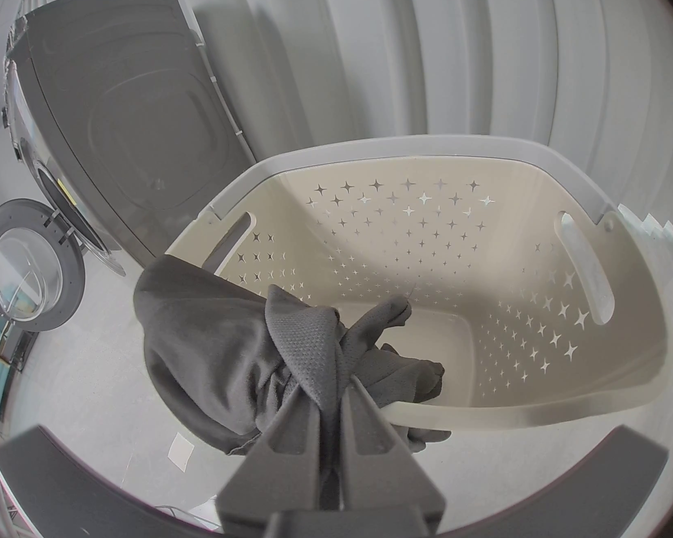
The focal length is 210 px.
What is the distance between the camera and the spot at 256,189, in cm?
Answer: Roughly 26.6 cm.
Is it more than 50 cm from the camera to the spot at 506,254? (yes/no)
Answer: No.
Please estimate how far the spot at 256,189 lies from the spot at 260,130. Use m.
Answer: Roughly 0.431 m.
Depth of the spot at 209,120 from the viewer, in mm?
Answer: Roughly 362 mm.
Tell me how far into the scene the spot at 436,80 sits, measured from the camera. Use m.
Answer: Roughly 0.386 m.
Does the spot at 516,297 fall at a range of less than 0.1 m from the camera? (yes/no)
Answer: No.
